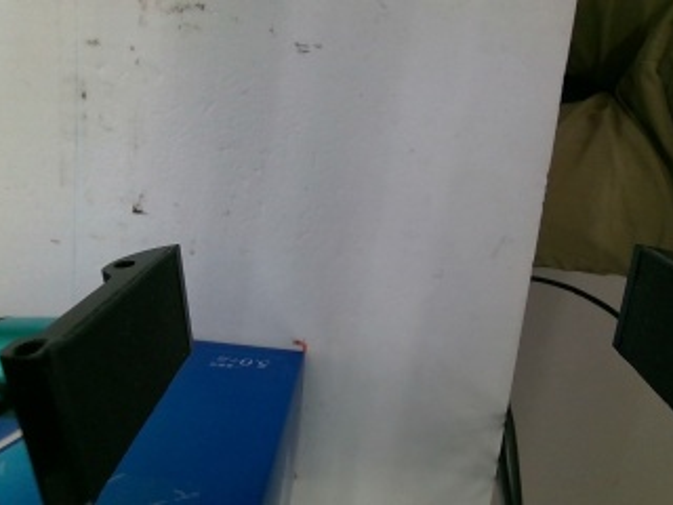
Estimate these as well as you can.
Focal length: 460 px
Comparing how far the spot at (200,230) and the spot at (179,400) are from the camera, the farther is the spot at (200,230).
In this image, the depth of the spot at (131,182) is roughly 11.5 inches.
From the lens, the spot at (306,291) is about 11.7 inches away.
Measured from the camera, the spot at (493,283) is 11.4 inches away.
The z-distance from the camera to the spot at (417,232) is 11.3 inches.
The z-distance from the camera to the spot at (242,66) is 11.0 inches.
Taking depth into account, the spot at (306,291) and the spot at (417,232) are 3.2 inches apart.
